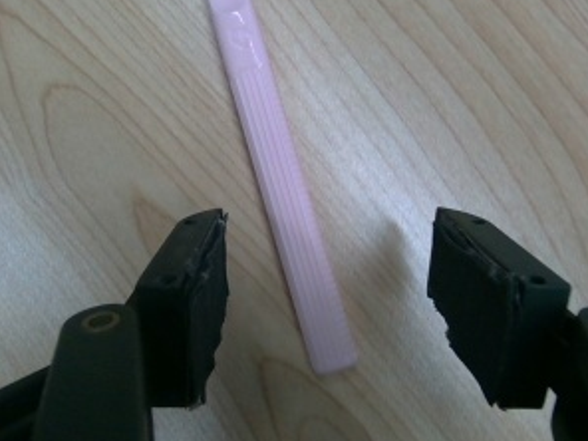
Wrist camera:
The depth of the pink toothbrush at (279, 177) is 12 cm.
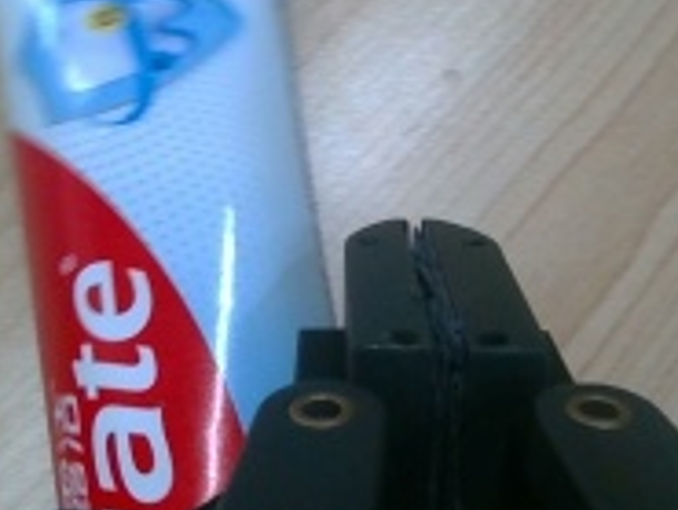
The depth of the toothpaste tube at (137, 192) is 11 cm.
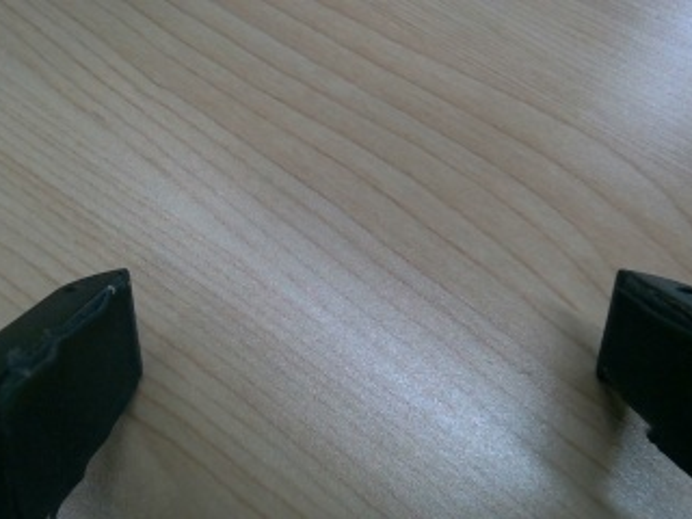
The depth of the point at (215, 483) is 9 cm.
